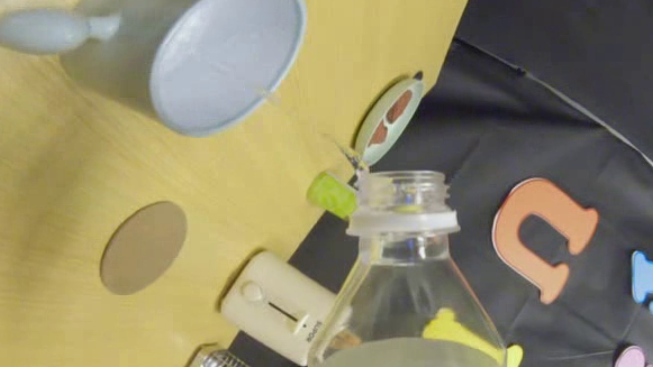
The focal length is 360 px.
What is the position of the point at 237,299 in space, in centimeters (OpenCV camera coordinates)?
(-14.7, 19.7, 53.1)

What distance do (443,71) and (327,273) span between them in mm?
683

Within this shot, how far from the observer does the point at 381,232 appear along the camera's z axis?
0.101 m

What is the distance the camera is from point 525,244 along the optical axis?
0.810m

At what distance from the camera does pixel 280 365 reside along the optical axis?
73.1cm

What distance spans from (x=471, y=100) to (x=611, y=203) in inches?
21.73

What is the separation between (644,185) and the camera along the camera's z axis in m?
0.819

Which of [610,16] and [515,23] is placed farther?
[515,23]

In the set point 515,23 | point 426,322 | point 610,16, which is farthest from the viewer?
point 515,23

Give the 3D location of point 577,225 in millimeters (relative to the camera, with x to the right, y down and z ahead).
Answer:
(678, 103, 816)

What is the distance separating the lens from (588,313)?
746 millimetres

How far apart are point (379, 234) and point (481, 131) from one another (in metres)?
0.879

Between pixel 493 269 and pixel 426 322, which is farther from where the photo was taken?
pixel 493 269

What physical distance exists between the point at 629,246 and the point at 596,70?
632 millimetres

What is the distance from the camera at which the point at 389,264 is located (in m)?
0.099

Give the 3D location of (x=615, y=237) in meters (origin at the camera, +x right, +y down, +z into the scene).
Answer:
(0.842, 0.143, 0.811)

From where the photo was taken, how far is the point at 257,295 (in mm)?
524

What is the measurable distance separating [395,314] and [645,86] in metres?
1.083

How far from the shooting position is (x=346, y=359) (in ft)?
0.292

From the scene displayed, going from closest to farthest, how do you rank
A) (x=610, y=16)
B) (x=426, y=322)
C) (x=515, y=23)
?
1. (x=426, y=322)
2. (x=610, y=16)
3. (x=515, y=23)

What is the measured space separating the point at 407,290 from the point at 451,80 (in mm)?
953

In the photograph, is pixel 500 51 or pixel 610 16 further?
pixel 500 51

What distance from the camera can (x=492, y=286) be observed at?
782 mm
